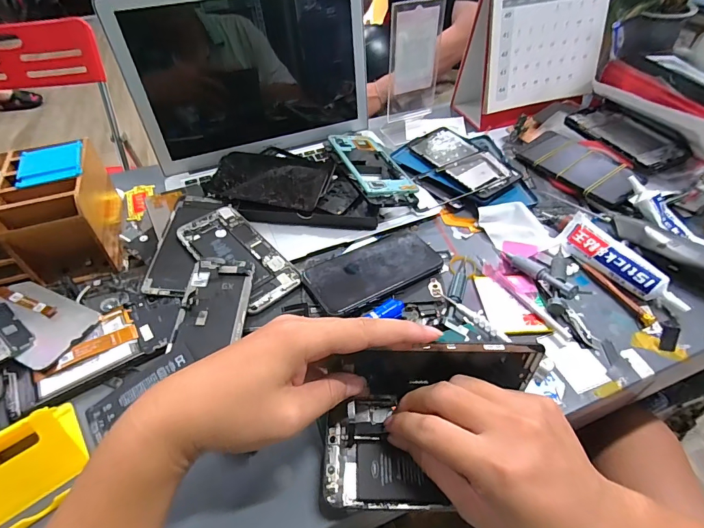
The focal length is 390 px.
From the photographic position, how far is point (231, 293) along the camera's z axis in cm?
40.4

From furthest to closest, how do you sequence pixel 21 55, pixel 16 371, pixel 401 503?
pixel 21 55 > pixel 16 371 > pixel 401 503

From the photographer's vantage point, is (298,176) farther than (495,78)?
No

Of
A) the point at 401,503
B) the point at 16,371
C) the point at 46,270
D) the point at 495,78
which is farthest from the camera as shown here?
the point at 495,78

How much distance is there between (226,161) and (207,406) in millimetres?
383

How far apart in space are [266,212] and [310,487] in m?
0.307

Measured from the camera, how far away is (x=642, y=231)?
0.443 meters

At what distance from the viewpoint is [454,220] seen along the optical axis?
0.504m

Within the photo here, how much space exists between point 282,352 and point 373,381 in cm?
11.9

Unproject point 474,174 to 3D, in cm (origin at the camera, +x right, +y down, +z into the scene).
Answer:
(16.5, -12.1, 53.0)

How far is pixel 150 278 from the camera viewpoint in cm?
42.0

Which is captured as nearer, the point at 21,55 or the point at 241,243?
the point at 241,243

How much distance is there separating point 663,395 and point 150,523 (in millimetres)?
862

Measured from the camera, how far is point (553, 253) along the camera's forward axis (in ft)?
1.470

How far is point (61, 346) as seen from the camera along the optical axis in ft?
1.201

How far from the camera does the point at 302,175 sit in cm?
51.1

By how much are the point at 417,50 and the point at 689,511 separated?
0.711 meters

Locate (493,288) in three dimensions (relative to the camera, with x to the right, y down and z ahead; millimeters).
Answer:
(152, 27, 423)

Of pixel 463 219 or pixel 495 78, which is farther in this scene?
pixel 495 78

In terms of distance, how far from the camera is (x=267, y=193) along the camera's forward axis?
1.619ft

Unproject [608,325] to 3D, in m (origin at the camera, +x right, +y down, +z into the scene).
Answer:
(0.255, 0.062, 0.391)

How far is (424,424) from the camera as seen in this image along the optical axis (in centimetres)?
25.2
